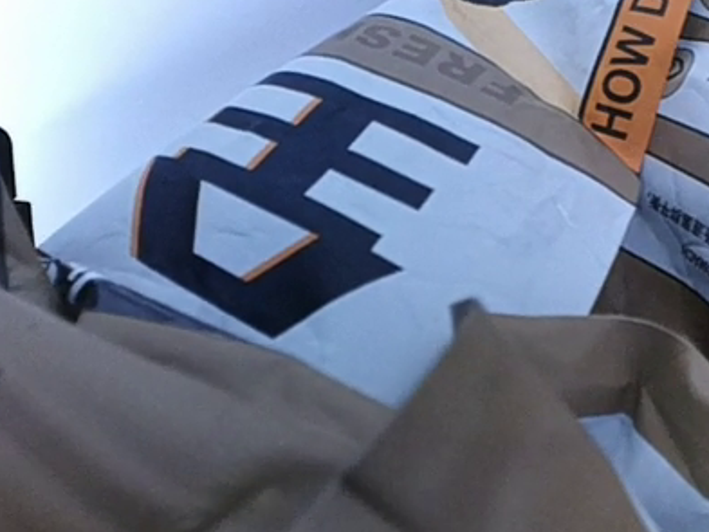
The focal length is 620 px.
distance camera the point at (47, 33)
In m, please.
0.542 m

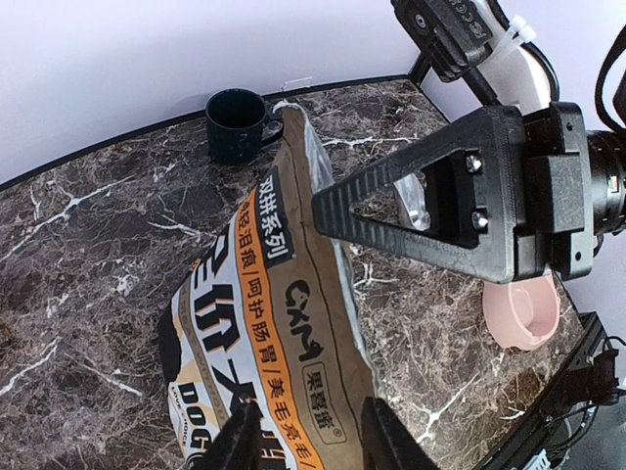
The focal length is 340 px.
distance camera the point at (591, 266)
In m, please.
0.093 m

